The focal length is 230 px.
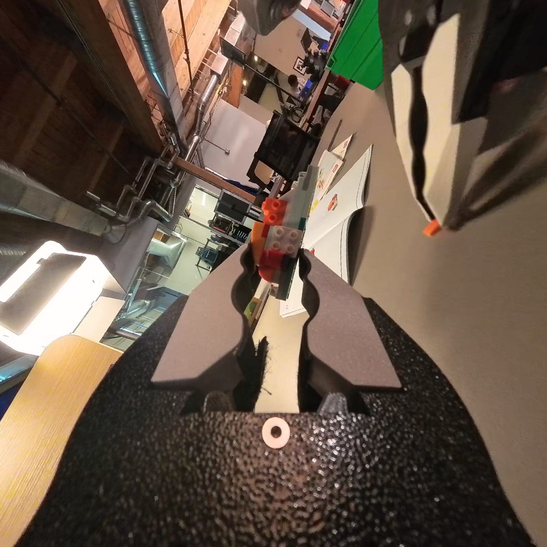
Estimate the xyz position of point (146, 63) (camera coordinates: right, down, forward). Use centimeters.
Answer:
(-163.2, -269.3, 293.8)

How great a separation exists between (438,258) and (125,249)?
5.528 metres

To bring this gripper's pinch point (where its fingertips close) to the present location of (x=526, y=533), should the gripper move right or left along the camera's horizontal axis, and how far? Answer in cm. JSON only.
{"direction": "right", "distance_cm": 4.5}

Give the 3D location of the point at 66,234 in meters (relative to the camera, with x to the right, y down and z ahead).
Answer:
(-3.192, -0.599, 3.534)

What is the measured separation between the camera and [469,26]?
9.1 cm

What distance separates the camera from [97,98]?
336.3 centimetres

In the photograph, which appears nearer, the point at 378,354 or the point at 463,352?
the point at 378,354

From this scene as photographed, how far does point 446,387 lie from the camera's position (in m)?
0.062

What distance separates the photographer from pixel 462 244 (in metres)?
0.144

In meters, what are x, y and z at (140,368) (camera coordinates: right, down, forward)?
(-0.039, 0.028, 0.067)

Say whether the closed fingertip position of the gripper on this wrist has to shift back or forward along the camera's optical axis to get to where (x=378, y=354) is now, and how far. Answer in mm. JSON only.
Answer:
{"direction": "back", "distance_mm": 81}

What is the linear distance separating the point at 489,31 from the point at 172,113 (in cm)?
490.3

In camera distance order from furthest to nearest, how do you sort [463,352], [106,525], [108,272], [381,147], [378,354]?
1. [108,272]
2. [381,147]
3. [463,352]
4. [378,354]
5. [106,525]

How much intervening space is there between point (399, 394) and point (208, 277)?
84 millimetres

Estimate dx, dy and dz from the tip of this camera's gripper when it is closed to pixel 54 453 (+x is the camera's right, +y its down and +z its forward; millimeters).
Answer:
(-391, 338, 258)

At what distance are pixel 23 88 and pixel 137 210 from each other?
2457 mm

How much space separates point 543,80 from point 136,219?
5327mm

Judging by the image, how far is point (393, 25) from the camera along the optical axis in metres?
0.133

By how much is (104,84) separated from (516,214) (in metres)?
4.504

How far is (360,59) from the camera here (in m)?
0.387

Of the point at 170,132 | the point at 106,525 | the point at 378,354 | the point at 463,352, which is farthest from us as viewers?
the point at 170,132

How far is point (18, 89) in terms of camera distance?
2287 mm

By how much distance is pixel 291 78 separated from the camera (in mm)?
4524

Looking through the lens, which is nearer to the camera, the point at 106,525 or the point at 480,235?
the point at 106,525

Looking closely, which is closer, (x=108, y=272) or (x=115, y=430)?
(x=115, y=430)

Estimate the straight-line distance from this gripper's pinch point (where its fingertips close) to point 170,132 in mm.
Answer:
5168

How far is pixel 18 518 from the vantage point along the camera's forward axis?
384 millimetres
